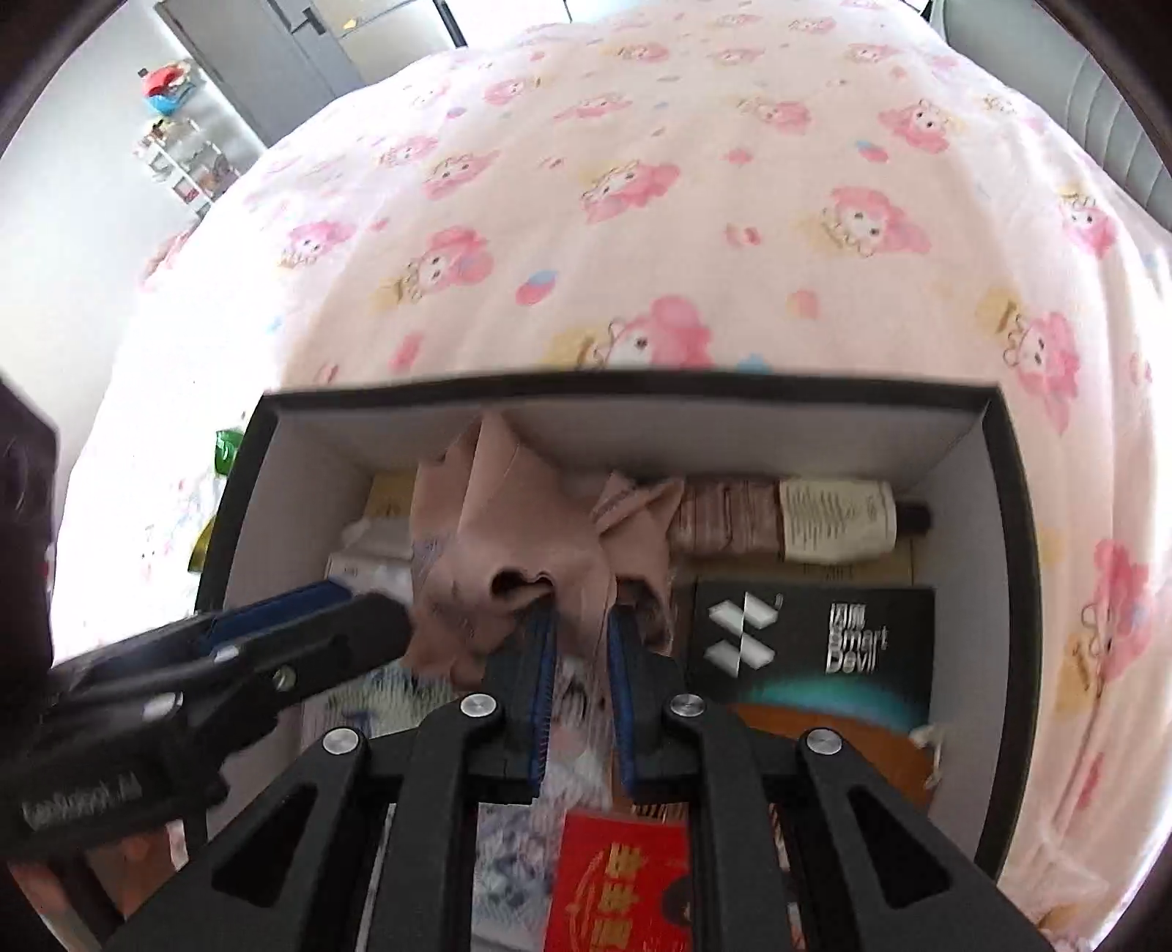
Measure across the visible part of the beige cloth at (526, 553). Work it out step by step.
True size: about 8.8 cm
Endpoints: (412, 541), (668, 570)
Apparent size = sqrt((668 - 412)^2 + (570 - 541)^2) = 258 px
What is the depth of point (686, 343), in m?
0.228
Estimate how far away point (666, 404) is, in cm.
13.7
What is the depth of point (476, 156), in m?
0.364
